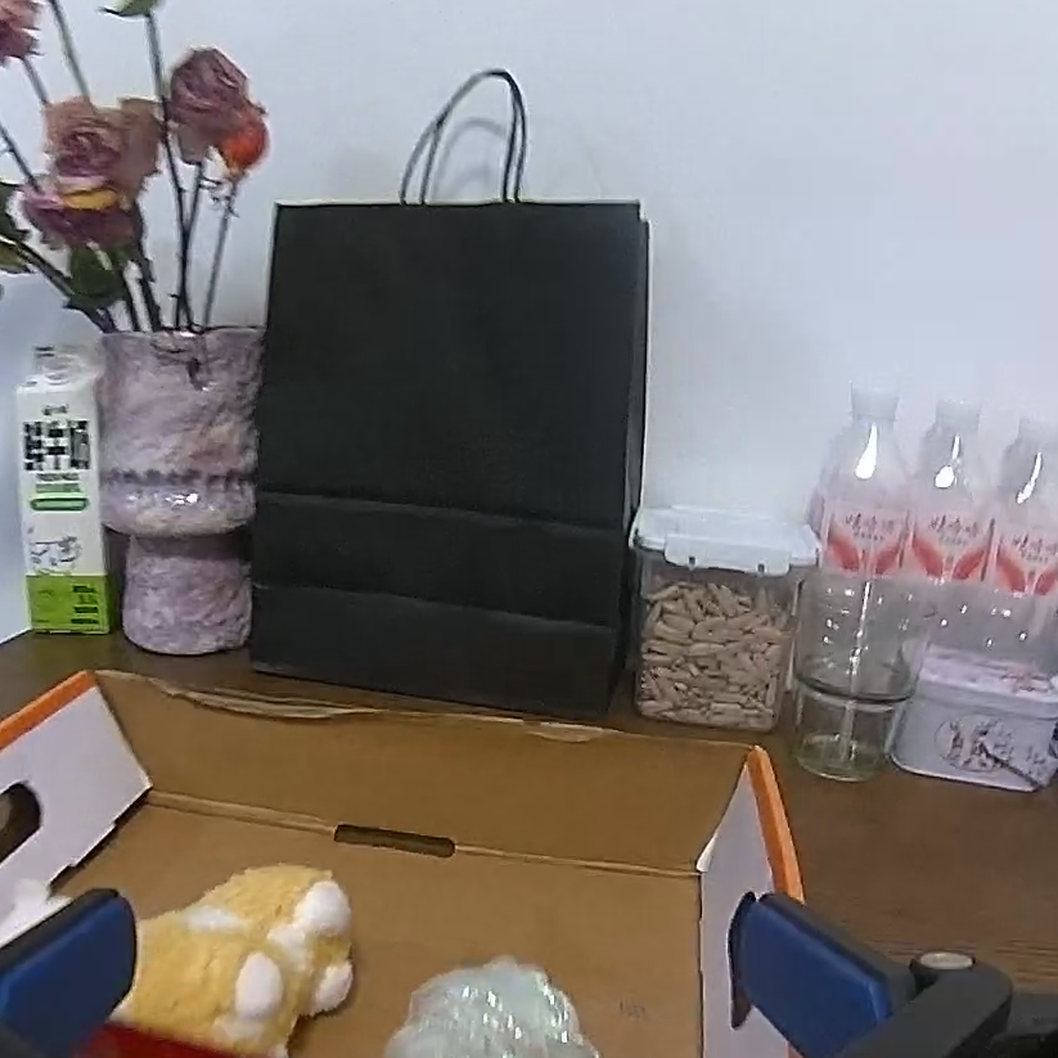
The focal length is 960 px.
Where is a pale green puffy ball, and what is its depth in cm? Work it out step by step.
Position in the image: (491, 1036)
Opposite edges: (405, 1016), (591, 1043)
Span in the image = √((591 - 405)² + (1043 - 1016)²) = 188 px
Physical span ≈ 5.7 cm
Distance = focal length · physical span / span in the image = 960 · 5.7 / 188 = 29.1 cm
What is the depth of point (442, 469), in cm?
61.4
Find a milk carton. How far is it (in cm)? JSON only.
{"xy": [67, 491], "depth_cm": 71.8}
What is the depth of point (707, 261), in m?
0.62
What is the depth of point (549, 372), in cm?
57.2
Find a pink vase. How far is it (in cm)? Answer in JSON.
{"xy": [180, 486], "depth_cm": 66.2}
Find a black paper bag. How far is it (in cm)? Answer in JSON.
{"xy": [455, 437], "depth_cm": 60.5}
